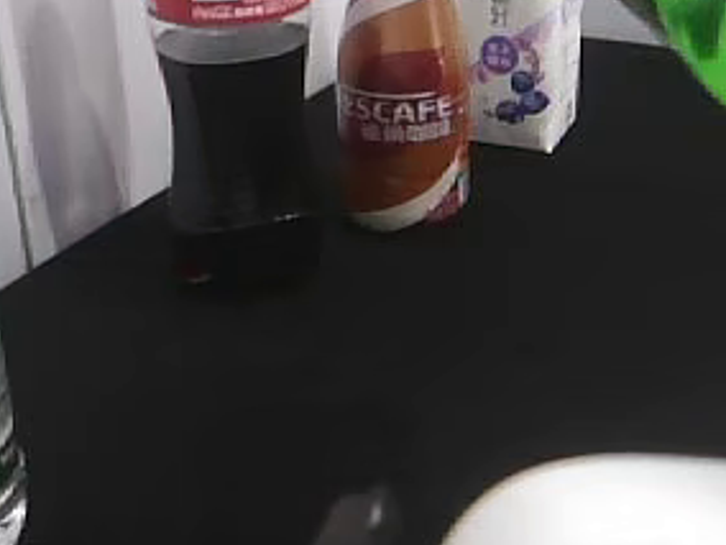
I need to know which is nearer the camera, the small carton at <517, 21> or the brown drink bottle at <402, 47>. Tell me briefly.
Answer: That would be the brown drink bottle.
I need to know which is nearer the camera, the spot at <75, 149> or the spot at <532, 124>. Tell me briefly.
Answer: That would be the spot at <75, 149>.
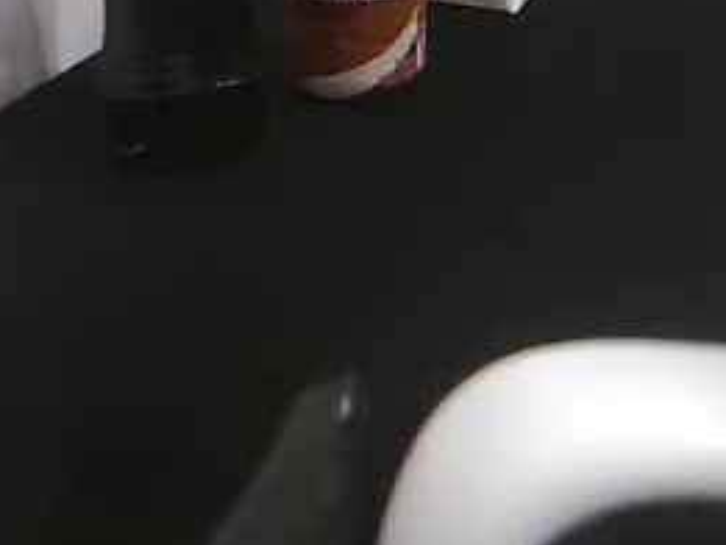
I need to know which is nearer the camera, the spot at <146, 418> or the spot at <410, 218>. Tell me briefly.
Answer: That would be the spot at <146, 418>.
I need to know which is nearer the camera, the spot at <696, 159> or the spot at <707, 282>. Tell me briefly.
Answer: That would be the spot at <707, 282>.
